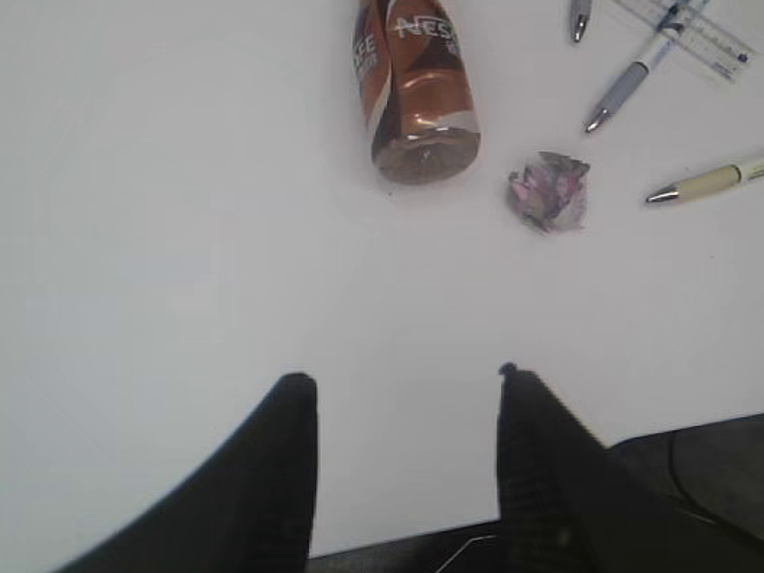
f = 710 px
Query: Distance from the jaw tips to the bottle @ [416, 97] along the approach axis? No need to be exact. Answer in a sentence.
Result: The forward distance from the fingertips along the tool axis to the bottle @ [416, 97] is 24 centimeters.
